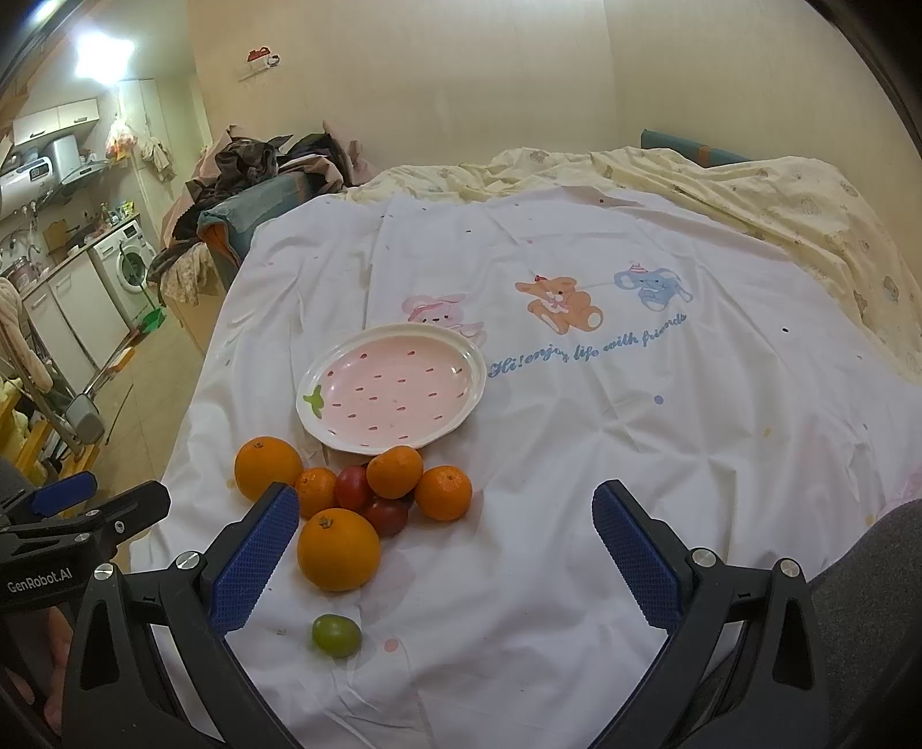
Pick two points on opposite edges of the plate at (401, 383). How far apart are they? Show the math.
Actual size ≈ 19.8 cm
Opposite edges: (296, 402), (486, 374)
Size in pixels = √((486 − 296)² + (402 − 374)²) = 192 px
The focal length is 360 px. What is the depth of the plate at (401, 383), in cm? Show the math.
Distance = focal length × actual size / size in pixels = 360 × 19.8 / 192 = 37.1 cm
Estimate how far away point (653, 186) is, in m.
0.783
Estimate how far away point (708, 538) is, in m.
0.196
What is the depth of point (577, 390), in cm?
33.9
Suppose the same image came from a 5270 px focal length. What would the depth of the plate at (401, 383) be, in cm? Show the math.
Distance = focal length × actual size / size in pixels = 5270 × 19.8 / 192 = 543.5 cm
